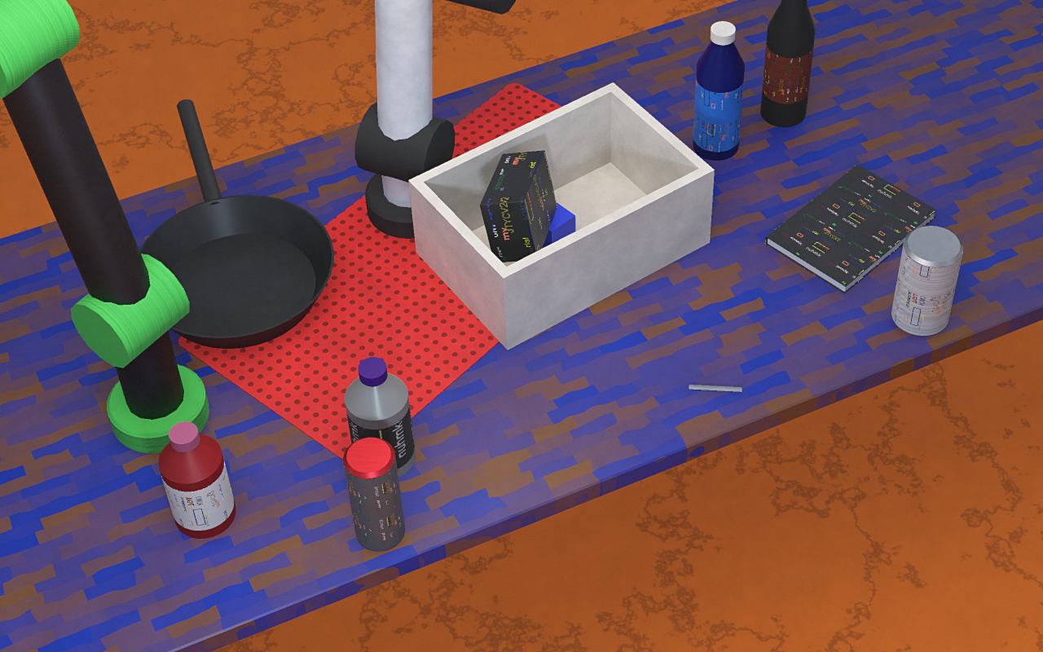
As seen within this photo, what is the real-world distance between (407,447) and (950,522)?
3.401ft

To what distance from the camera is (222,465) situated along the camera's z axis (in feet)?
6.07

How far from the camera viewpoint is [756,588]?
2545 millimetres

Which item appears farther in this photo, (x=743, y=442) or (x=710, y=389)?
(x=743, y=442)

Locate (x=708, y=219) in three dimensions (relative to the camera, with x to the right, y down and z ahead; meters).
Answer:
(0.226, -0.128, 2.142)

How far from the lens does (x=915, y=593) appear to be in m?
2.53

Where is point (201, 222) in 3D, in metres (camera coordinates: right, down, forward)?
(-0.395, -0.128, 2.190)

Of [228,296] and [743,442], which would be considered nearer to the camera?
[228,296]

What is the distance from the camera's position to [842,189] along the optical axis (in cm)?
221.4

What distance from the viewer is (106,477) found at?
1.96 meters

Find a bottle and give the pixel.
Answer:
(381, 411)

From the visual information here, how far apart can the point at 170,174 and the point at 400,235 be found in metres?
1.12

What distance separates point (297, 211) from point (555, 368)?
0.39m

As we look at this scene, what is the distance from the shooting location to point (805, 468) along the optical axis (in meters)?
2.69

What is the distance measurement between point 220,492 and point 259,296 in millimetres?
342

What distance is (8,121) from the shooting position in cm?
330.0

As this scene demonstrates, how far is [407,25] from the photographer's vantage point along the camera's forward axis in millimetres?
2012

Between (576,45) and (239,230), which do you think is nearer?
(239,230)
